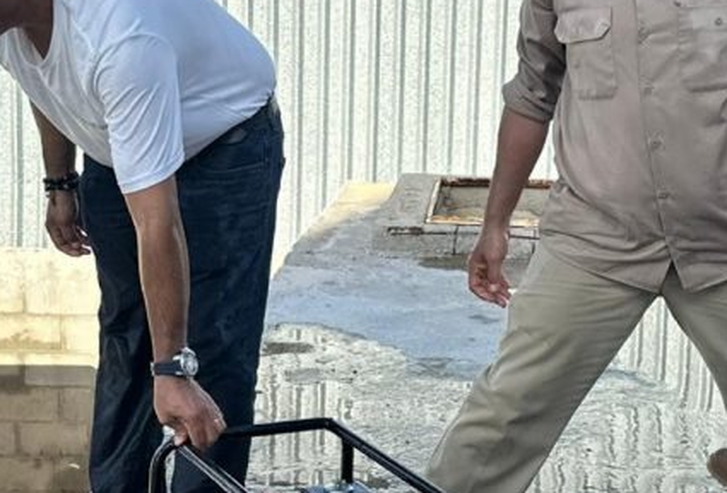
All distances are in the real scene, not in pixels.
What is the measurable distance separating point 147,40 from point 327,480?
5.92ft

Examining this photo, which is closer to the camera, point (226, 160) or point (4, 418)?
point (226, 160)

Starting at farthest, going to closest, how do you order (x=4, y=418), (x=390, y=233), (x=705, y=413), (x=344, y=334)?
(x=4, y=418) → (x=390, y=233) → (x=344, y=334) → (x=705, y=413)

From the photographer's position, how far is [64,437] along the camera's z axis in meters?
9.58

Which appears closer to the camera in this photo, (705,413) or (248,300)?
(248,300)

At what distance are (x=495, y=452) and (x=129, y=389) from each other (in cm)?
97

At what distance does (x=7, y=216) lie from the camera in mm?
9927

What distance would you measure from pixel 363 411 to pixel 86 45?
2310mm

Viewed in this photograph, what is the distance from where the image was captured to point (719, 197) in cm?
312

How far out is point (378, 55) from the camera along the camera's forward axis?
9.65m

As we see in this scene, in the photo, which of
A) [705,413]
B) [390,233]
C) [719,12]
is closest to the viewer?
[719,12]

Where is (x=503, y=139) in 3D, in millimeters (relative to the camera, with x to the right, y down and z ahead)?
(334, -255, 3464)

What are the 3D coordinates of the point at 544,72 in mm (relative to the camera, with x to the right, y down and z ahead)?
(424, -407, 3396)

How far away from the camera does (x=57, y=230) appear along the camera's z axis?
158 inches

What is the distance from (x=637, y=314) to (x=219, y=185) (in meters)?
1.01

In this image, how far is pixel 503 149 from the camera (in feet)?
11.4

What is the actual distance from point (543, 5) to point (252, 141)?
76 cm

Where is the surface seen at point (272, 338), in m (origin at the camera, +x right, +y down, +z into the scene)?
(-0.36, 0.37, 5.93)

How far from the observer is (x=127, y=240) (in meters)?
3.56

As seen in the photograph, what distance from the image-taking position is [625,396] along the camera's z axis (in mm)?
5282

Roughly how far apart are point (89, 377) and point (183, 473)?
6309 mm

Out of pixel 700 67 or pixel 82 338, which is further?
pixel 82 338

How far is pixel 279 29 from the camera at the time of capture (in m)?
9.65
